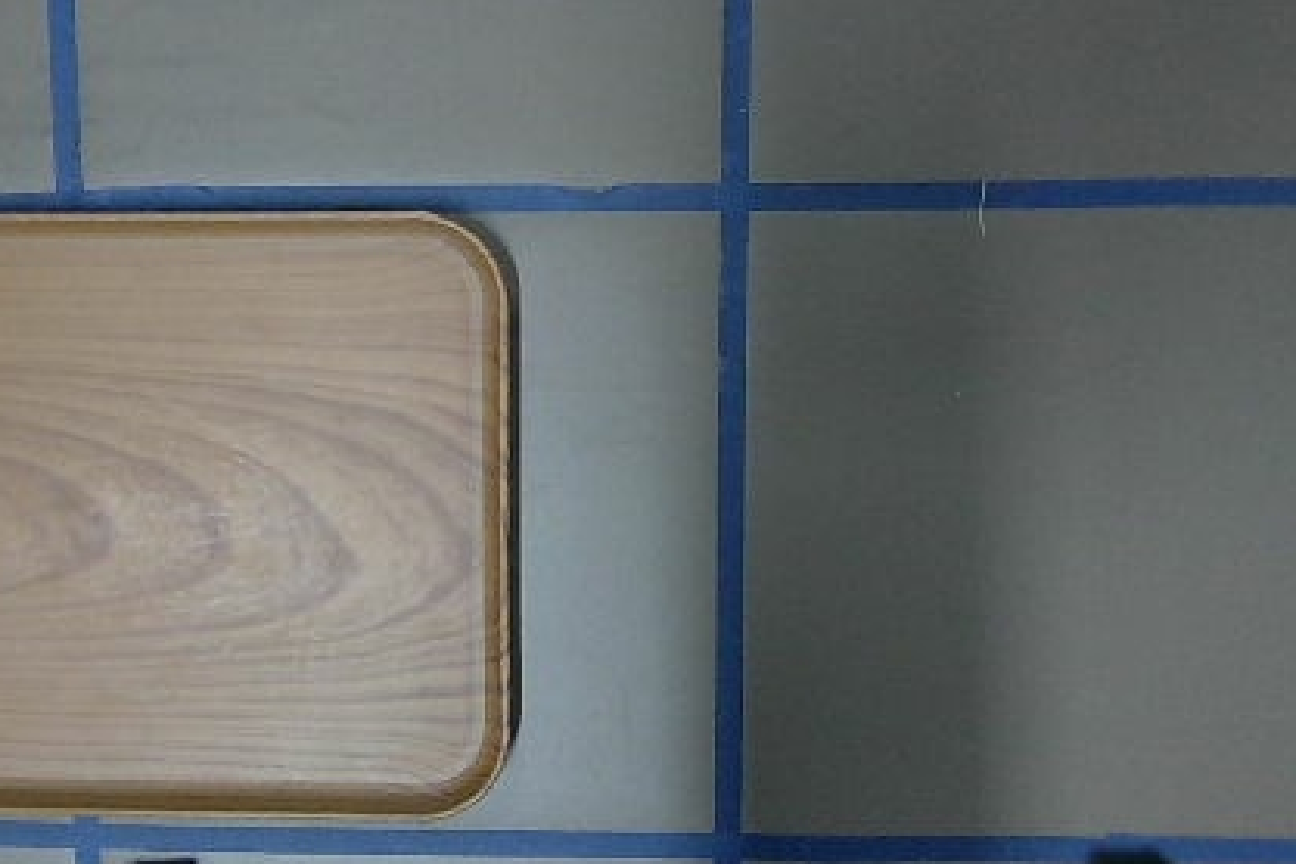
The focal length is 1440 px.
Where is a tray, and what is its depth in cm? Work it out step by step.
Position in the image: (91, 505)
Edges: (94, 219), (94, 812)
Size in the image = 812 - 219 = 593 px
Actual size ~ 22.4 cm
Distance from the camera = focal length * actual size / size in the image = 1440 * 22.4 / 593 = 54.4 cm
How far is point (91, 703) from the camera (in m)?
0.541
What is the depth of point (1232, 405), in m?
0.512
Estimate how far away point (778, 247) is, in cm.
51.6
